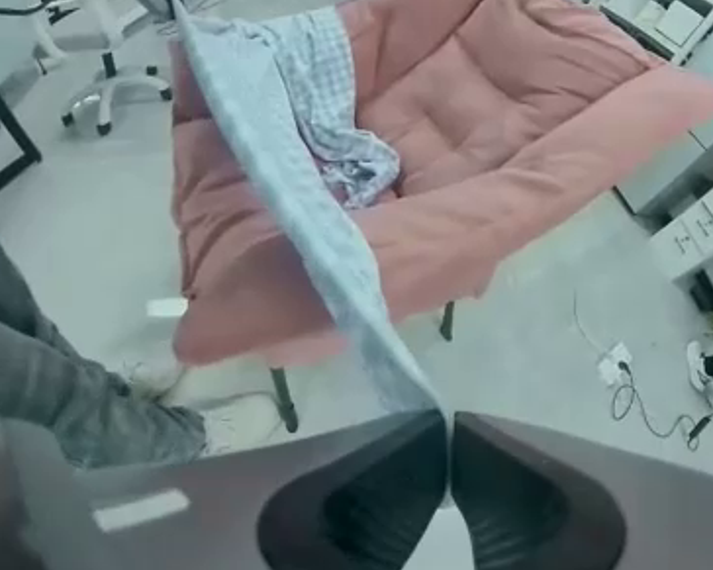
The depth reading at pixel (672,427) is 71.8 cm.
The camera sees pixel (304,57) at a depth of 48.1 cm.
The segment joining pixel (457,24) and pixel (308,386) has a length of 91.7 cm.
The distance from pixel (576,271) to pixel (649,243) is 90.4 cm.
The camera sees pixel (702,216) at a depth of 87.2 cm.
